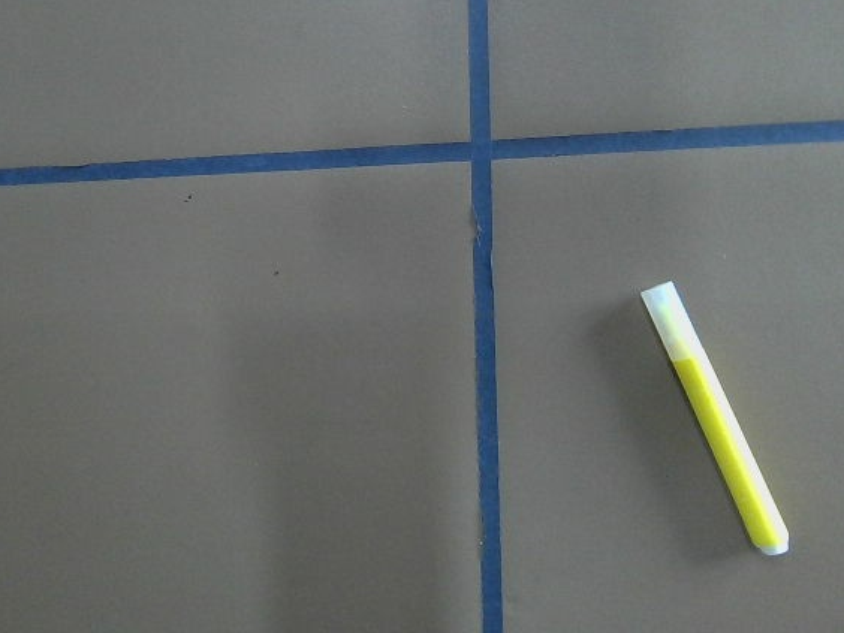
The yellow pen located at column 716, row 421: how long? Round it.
About 13 cm
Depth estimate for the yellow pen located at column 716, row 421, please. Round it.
About 32 cm
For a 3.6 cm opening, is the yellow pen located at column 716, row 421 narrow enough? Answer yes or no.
Yes
